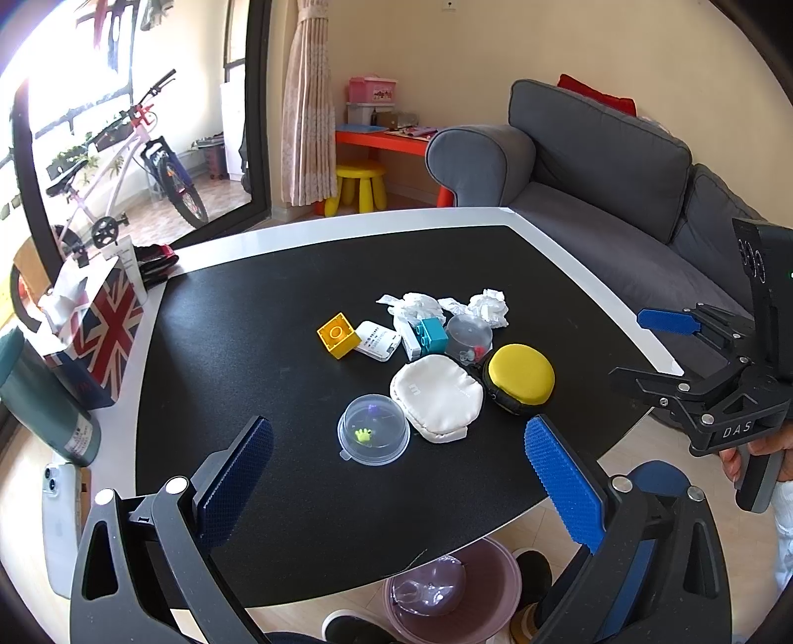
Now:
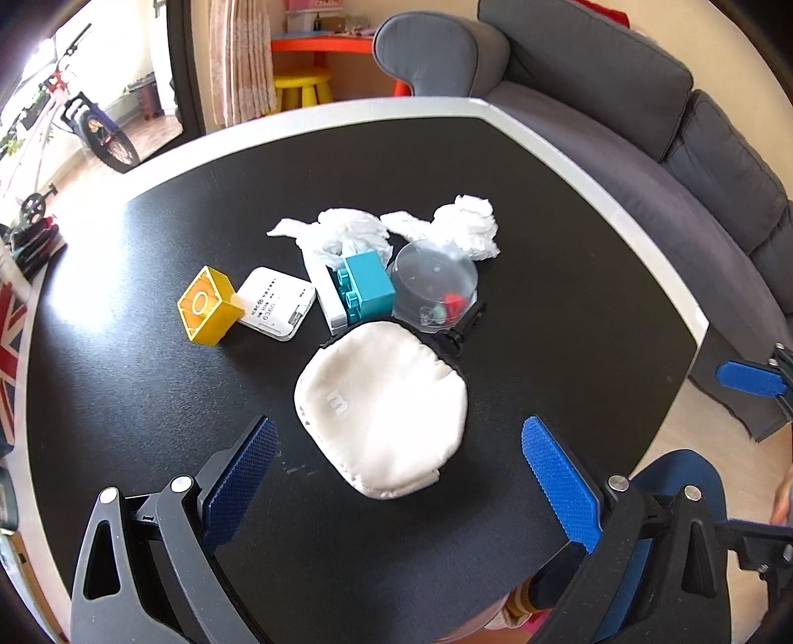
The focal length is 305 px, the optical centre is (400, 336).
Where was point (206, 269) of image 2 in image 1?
[341, 314]
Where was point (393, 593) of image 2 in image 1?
[436, 506]
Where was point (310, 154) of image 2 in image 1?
[388, 252]
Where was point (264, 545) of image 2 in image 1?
[358, 469]
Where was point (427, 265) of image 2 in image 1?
[465, 328]
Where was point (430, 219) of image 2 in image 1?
[467, 303]
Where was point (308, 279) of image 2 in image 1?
[395, 330]
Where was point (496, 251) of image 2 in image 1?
[506, 323]
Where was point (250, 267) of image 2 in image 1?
[360, 320]
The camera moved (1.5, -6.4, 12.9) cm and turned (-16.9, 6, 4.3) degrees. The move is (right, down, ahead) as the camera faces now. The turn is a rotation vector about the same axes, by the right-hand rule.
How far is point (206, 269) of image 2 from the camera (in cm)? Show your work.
In image 1: (341, 314)
Lens distortion: too large to triangulate
Depth by eye ≈ 14.3 cm
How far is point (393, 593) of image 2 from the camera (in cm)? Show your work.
In image 1: (436, 506)
Lens distortion: too large to triangulate
Depth by eye ≈ 11.1 cm
